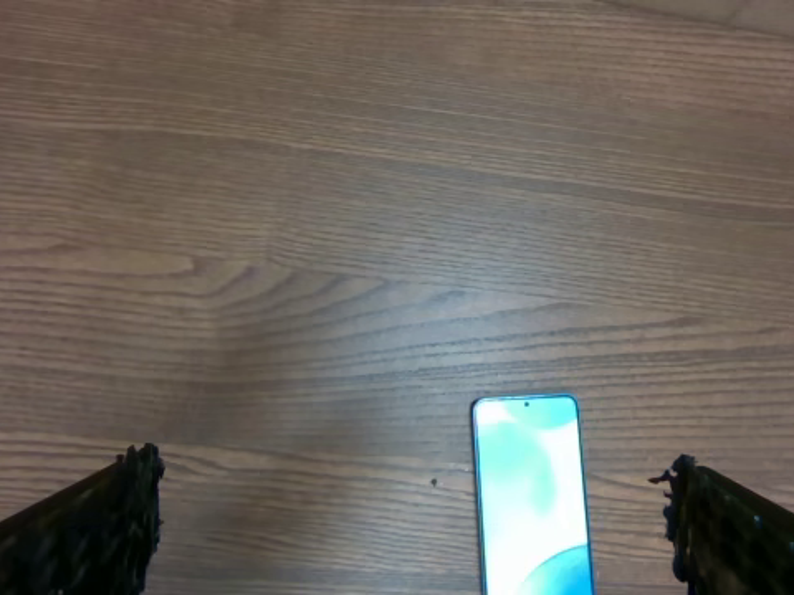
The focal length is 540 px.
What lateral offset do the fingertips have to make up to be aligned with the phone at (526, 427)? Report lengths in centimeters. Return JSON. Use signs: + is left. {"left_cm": -7}
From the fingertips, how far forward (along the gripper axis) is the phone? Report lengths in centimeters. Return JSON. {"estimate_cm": 22}
